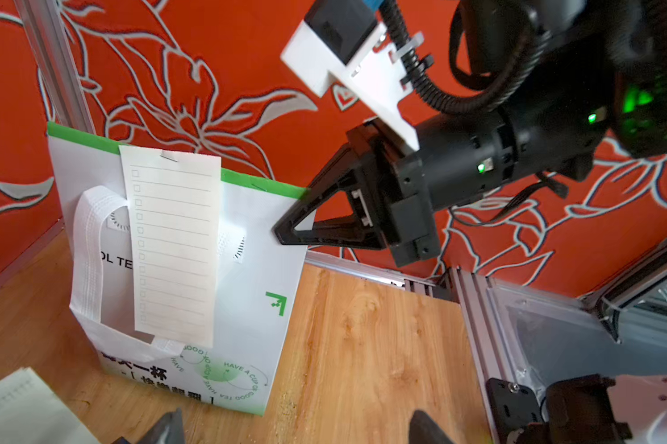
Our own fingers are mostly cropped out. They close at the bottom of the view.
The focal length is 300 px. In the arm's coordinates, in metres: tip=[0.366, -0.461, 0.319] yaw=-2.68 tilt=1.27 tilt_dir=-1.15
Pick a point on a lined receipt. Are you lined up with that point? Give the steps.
Lined receipt: at (172, 189)
Spot straight below the gripper: below the picture
Offset right in the picture ≈ -0.088 m
Offset up in the picture ≈ 0.155 m
Picture right, in the arm's axes = (cos(yaw), sin(yaw)) = (cos(-2.68), sin(-2.68)) = (-0.895, -0.445)
Picture up, in the arm's axes = (-sin(yaw), cos(yaw)) = (0.445, -0.895)
Move = offset right · picture right + offset up · picture up = -0.088 · (-0.895, -0.445) + 0.155 · (0.445, -0.895) = (0.148, -0.100) m
New position = tip + move = (0.366, -0.461) + (0.148, -0.100) = (0.514, -0.561) m
Distance to move = √(0.148² + (-0.100)²) = 0.179 m
Lined up (within 0.02 m)? 0.179 ≥ 0.02, so no
